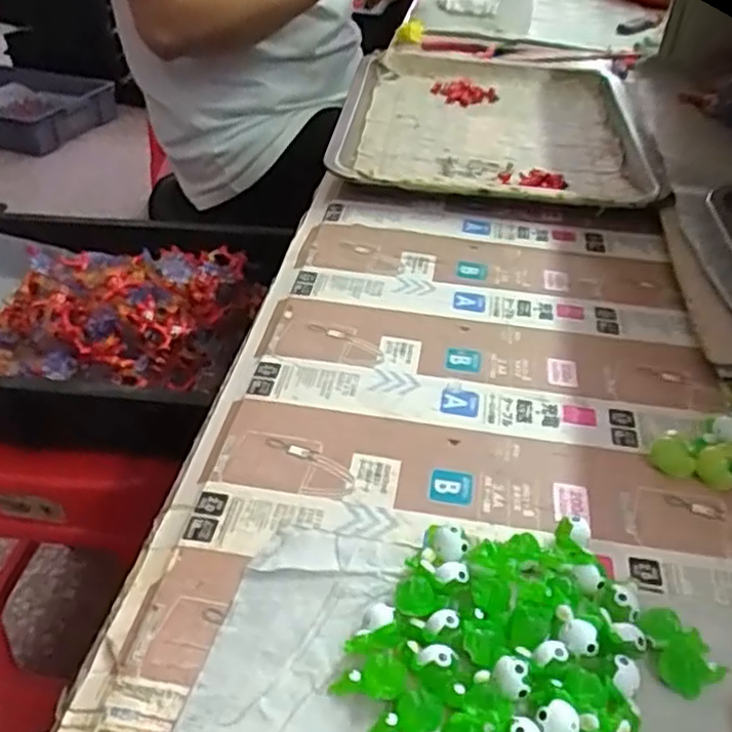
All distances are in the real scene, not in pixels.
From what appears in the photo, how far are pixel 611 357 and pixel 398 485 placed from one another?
0.160 m

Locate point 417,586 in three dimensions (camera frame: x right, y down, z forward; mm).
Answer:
(20, 87, 290)

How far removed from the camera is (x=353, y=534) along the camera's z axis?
323 mm

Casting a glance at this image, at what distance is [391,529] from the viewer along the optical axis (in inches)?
12.84

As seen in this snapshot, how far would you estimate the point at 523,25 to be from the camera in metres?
1.038

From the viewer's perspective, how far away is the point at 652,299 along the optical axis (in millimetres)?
478

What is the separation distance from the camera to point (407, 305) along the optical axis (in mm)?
466

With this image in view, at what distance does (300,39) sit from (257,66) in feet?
0.367

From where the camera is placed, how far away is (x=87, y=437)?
0.678 metres

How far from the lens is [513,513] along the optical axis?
1.103 ft

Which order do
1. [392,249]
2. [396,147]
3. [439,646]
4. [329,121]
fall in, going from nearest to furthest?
[439,646]
[392,249]
[396,147]
[329,121]

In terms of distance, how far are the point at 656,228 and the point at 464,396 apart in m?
0.246

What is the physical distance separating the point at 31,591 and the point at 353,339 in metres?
1.027

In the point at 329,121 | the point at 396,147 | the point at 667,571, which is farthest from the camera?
the point at 329,121

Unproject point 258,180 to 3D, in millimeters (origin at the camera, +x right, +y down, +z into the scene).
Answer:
(-155, -267, 1067)

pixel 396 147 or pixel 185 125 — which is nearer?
pixel 396 147

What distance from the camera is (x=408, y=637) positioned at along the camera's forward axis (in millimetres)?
279

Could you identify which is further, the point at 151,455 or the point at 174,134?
the point at 174,134

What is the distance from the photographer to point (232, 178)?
109.6 centimetres

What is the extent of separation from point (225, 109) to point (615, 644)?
3.084 ft

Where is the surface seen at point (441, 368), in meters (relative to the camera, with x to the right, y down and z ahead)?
(0.042, 0.001, 0.414)

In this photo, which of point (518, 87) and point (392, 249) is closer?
point (392, 249)

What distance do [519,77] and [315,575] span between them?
0.650 m
